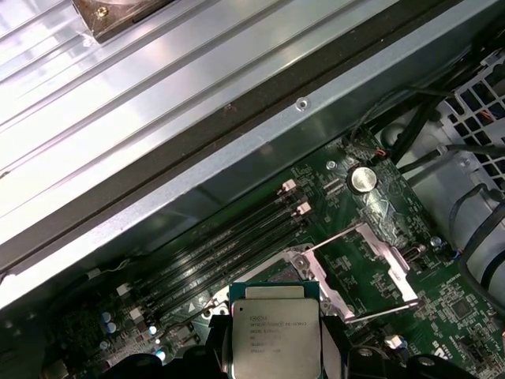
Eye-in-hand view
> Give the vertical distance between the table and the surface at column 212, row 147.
16.2 centimeters.
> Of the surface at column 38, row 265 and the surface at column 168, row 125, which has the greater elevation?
The surface at column 38, row 265.
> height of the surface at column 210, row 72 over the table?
0.0 centimeters.
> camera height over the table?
26.5 centimeters.
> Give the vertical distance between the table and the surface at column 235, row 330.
10.9 centimeters.
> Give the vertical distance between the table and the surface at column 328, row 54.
16.4 centimeters.
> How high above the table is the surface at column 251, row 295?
10.5 centimeters.
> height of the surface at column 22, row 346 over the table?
7.2 centimeters.
